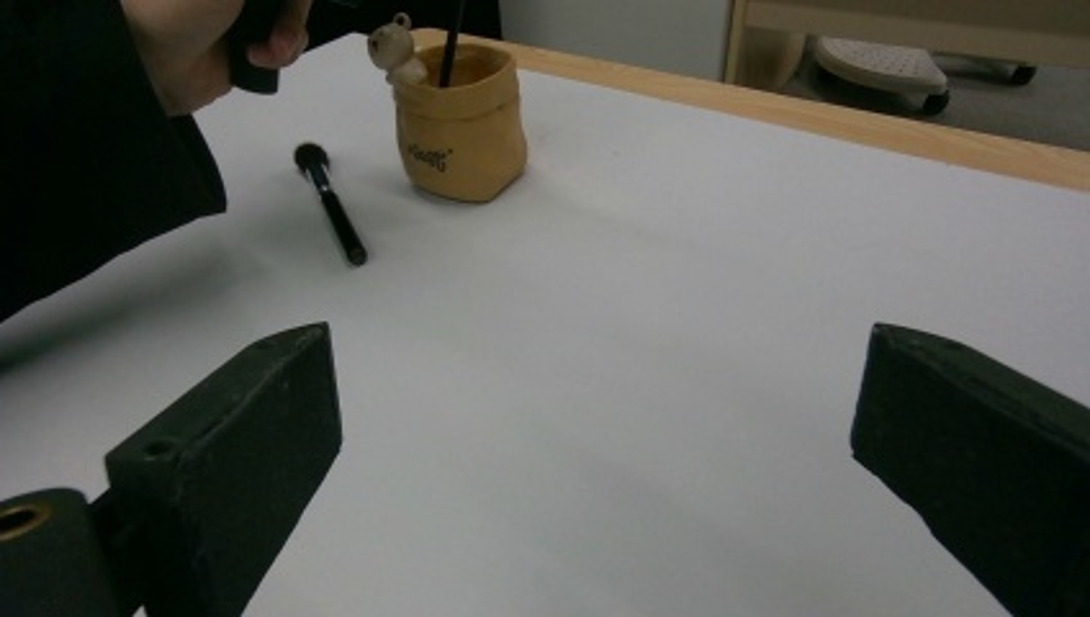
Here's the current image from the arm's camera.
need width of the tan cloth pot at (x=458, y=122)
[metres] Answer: 0.077 metres
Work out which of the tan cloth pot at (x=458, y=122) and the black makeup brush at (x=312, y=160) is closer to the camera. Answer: The tan cloth pot
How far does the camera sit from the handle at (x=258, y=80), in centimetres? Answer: 29.3 centimetres
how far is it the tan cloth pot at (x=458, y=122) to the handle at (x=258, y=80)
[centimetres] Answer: 10.7 centimetres
